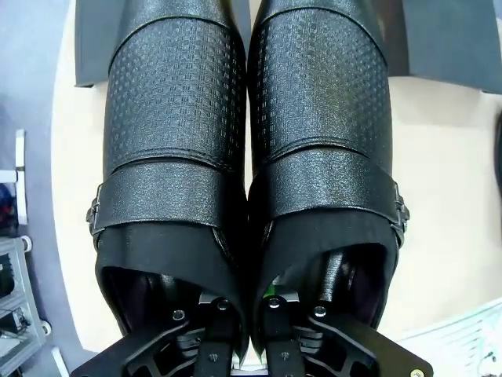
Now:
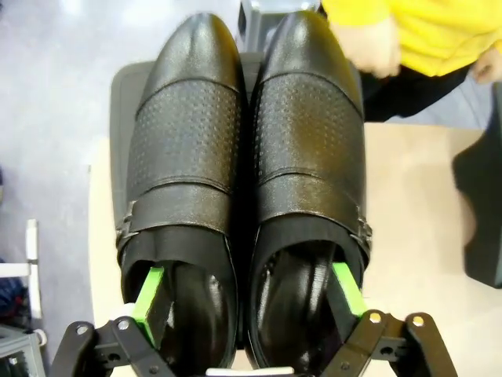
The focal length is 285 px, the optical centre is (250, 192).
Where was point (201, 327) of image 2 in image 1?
out of view
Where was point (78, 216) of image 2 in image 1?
hidden
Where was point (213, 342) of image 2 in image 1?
out of view
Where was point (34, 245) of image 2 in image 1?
[22, 153]
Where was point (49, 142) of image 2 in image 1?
[37, 58]
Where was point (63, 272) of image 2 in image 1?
[48, 174]
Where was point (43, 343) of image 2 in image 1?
[28, 249]
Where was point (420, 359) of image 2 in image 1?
on the gripper
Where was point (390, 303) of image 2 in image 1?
hidden
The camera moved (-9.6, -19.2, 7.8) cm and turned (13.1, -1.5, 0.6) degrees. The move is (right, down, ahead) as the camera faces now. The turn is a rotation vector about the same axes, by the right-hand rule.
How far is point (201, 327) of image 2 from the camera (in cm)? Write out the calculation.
Match in image 1: out of view, so can't triangulate
Depth by eye ≈ 13.0 cm
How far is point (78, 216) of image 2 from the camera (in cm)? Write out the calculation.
Match in image 1: hidden, so can't triangulate
Depth by eye ≈ 121.7 cm
